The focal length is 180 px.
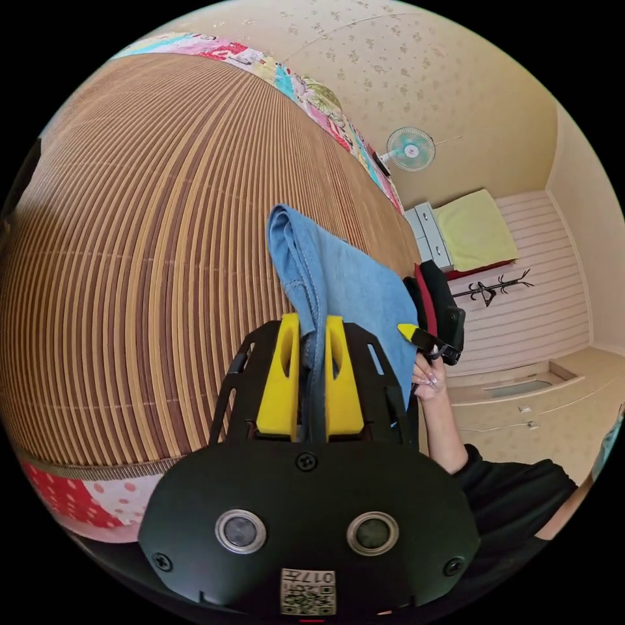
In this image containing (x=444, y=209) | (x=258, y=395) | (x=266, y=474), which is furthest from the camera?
(x=444, y=209)

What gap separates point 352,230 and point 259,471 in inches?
18.90

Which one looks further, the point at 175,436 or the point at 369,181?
the point at 369,181

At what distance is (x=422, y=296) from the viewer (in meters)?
0.703

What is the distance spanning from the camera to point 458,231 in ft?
5.711

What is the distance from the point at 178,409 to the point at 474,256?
272.5 cm

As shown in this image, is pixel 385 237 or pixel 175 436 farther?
pixel 385 237

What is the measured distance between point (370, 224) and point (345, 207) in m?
0.161

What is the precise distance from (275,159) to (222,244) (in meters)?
0.223

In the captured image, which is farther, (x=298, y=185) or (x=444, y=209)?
(x=444, y=209)

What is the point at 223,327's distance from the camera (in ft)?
0.488

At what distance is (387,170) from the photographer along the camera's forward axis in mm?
1148

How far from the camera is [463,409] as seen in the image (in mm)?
1367

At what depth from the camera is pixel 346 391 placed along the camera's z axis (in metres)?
0.075

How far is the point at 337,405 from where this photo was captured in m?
0.069

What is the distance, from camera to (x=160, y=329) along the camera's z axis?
10.9 centimetres

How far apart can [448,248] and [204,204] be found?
101.33 inches

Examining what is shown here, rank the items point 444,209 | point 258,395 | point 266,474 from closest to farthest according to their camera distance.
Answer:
point 266,474 → point 258,395 → point 444,209

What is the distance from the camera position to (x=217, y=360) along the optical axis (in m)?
0.139

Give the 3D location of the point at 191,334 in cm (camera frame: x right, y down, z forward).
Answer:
(-9.8, 1.3, 12.6)

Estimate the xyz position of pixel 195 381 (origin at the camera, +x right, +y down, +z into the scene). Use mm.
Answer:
(-93, 49, 121)

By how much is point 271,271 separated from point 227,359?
0.108m

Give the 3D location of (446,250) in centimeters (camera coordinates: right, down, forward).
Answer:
(159.4, -82.7, 179.7)
